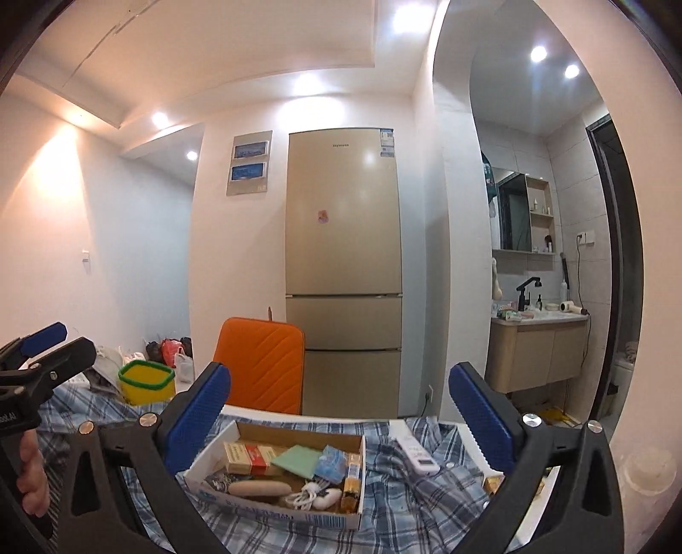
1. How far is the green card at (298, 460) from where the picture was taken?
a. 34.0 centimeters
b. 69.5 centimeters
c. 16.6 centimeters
a
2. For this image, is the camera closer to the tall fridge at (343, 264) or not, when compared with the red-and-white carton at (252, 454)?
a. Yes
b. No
b
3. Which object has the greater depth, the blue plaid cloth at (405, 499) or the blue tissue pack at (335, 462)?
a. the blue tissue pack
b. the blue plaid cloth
a
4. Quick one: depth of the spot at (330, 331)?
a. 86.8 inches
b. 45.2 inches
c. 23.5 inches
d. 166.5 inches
b
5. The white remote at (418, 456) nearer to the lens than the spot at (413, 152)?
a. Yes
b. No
a
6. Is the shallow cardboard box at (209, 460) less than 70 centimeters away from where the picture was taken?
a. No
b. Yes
b
